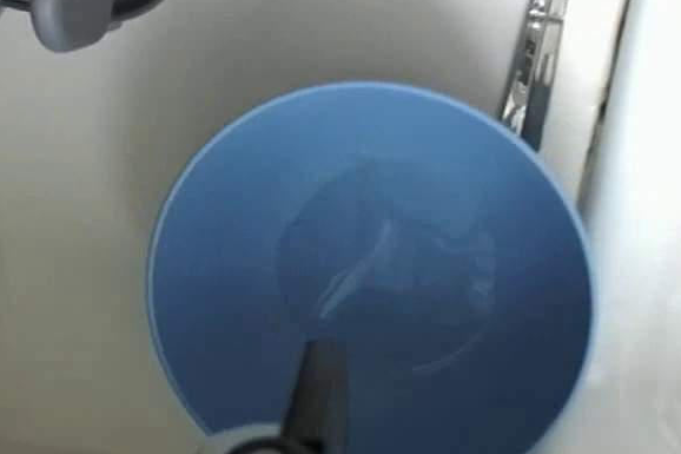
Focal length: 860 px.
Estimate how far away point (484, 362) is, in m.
0.38
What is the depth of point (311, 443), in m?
0.12
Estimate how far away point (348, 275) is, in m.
0.39
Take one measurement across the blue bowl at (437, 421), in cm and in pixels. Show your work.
Physical size ≈ 16.7 cm
Edges: (160, 214), (587, 351)
Apparent size = √((587 − 160)² + (351 − 214)²) = 448 px
